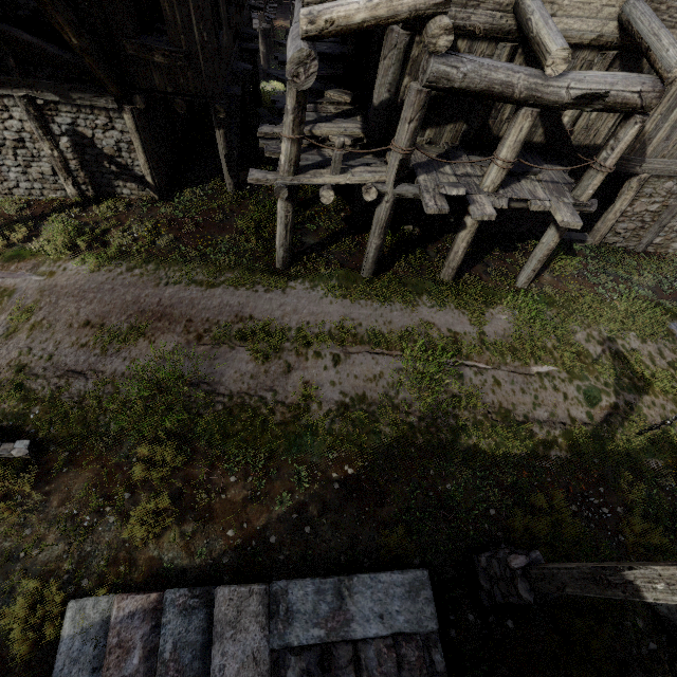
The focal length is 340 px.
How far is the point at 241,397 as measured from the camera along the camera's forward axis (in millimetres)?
7012

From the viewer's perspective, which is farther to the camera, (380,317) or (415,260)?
(415,260)

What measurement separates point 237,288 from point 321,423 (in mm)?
4136

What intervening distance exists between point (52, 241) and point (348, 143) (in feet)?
28.2

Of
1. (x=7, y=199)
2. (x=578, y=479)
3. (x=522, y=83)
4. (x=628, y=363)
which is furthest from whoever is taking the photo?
(x=7, y=199)

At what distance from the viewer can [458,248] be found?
896cm

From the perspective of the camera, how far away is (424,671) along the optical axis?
464cm

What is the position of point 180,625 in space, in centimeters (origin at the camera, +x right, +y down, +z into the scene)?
(-219, 398, 469)

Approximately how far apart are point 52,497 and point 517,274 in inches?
488

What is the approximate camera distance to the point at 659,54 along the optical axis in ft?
20.7

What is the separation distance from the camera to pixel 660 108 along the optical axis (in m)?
8.62

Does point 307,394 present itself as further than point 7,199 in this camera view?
No

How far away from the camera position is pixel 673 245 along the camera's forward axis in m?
11.8

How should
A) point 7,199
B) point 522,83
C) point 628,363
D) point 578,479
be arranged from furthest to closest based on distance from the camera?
1. point 7,199
2. point 628,363
3. point 578,479
4. point 522,83

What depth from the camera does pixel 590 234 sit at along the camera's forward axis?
38.0 feet

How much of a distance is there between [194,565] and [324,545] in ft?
7.06

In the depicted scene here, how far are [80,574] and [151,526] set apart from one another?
1130 mm

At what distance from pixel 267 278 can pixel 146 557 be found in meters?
6.36

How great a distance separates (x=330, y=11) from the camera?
5.59 meters

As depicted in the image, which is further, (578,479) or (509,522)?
(578,479)

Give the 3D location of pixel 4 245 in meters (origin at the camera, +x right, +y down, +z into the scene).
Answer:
(-9.10, -2.52, 9.23)

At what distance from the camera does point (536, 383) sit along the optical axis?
8.03 meters

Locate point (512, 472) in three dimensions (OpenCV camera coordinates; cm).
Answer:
(353, 272, 688)
